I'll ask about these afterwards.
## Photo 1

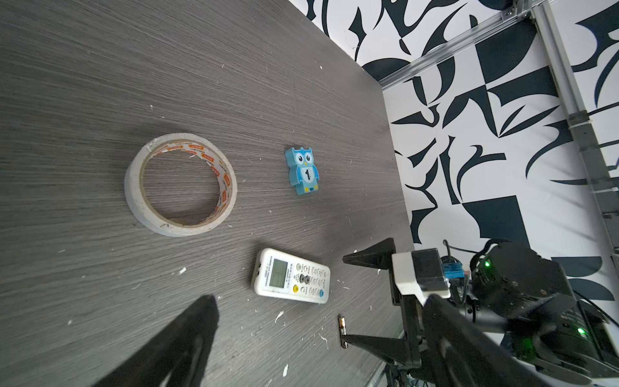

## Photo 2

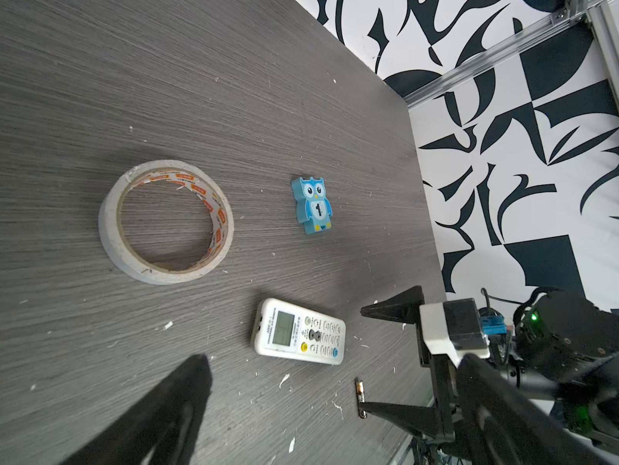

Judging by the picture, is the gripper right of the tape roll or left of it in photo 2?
right
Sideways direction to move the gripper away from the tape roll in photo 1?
right
